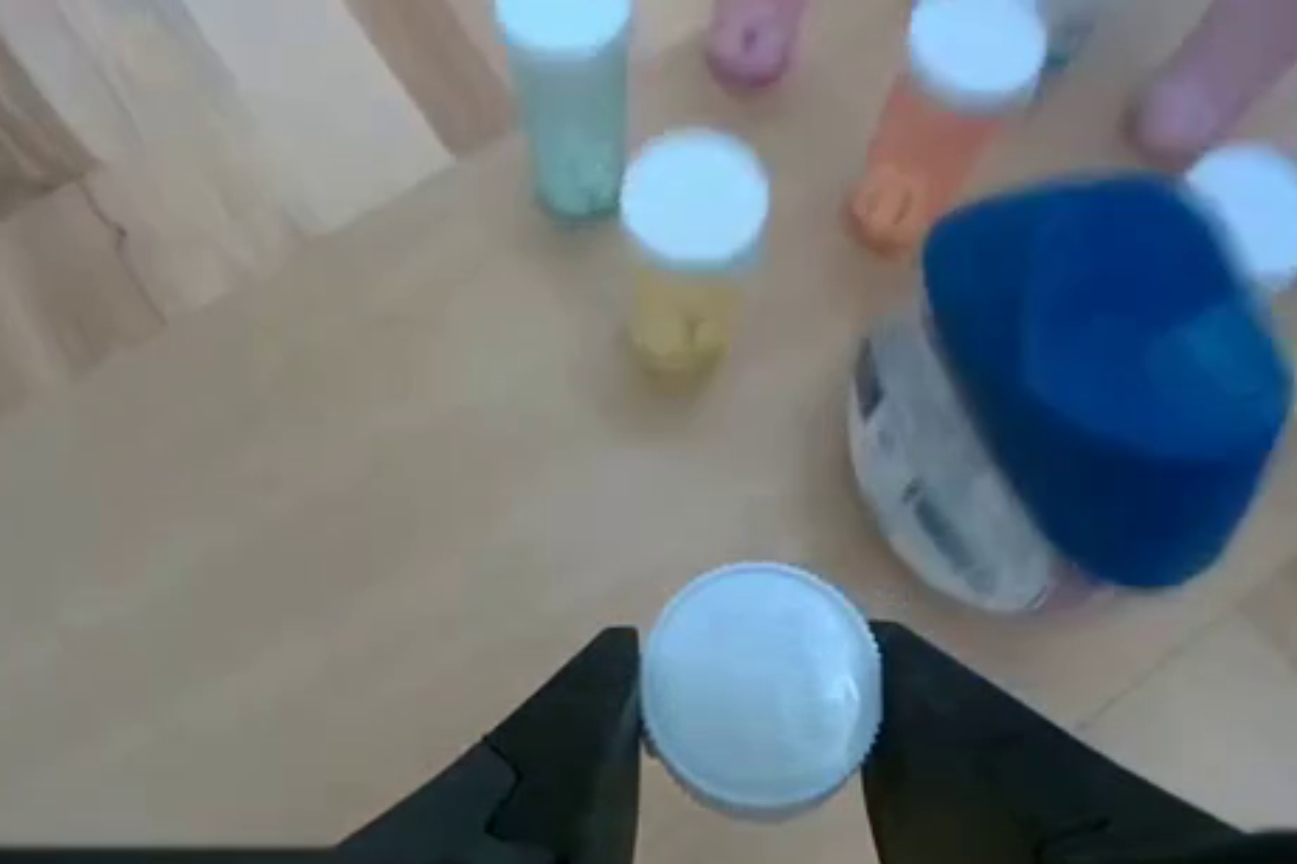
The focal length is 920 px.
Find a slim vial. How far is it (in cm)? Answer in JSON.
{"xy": [580, 108], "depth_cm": 18.7}
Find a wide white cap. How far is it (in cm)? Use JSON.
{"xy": [763, 651], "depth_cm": 9.8}
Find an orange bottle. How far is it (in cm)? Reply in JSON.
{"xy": [963, 85], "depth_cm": 17.0}
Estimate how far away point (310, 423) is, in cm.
21.4
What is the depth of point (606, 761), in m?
0.084
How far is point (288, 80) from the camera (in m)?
0.287
